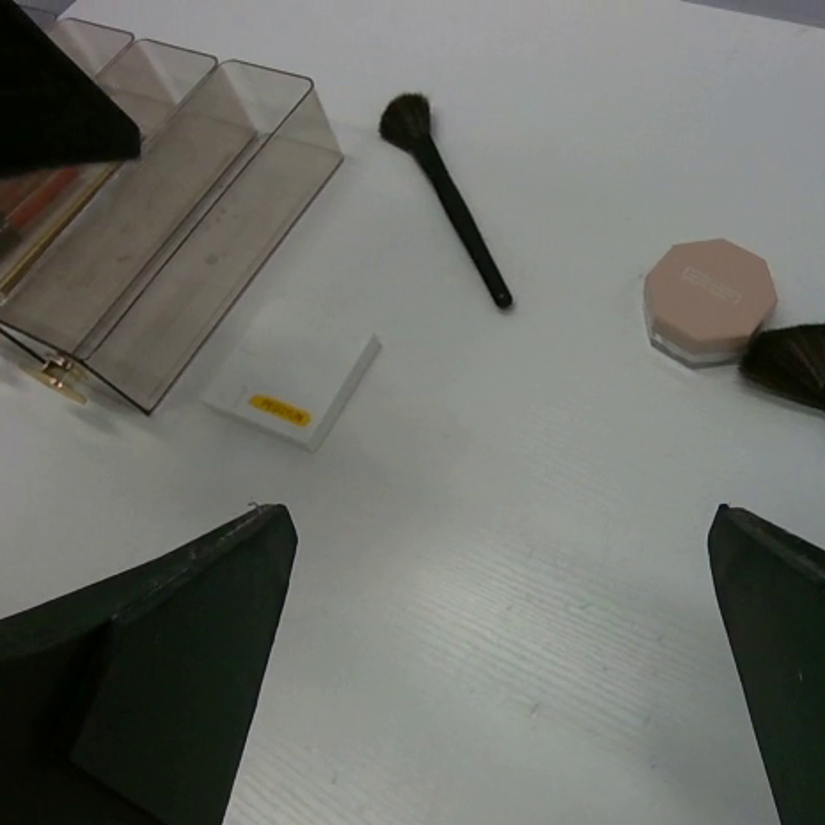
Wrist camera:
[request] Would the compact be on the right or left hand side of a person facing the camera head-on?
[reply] Left
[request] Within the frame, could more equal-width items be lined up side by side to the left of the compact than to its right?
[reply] Yes
